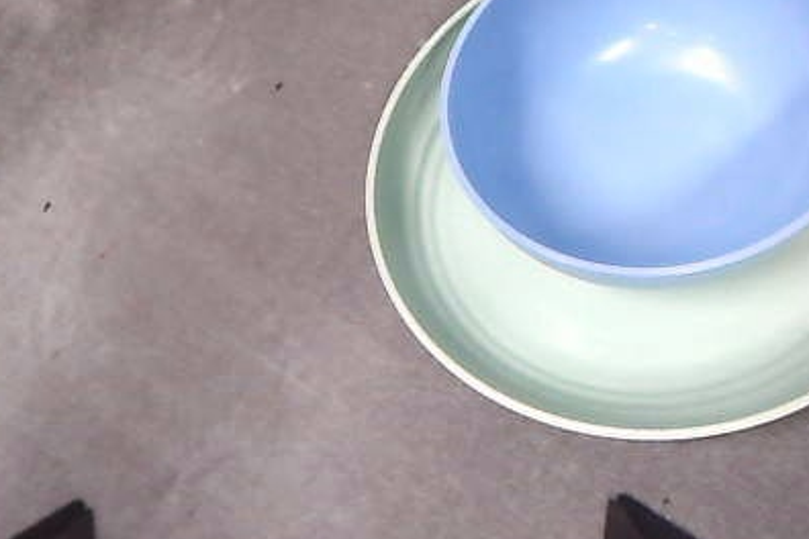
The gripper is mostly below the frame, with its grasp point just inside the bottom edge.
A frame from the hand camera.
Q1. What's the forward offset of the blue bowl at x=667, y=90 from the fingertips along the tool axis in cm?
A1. 26.2 cm from the fingertips.

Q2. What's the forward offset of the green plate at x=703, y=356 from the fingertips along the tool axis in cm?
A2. 18.6 cm from the fingertips.

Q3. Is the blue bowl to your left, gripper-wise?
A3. no

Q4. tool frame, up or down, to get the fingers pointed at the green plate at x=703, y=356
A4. The gripper should go down.

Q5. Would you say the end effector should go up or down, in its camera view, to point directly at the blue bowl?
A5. In the picture, up.

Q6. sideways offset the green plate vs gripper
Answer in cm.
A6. Around 12.1 cm right.

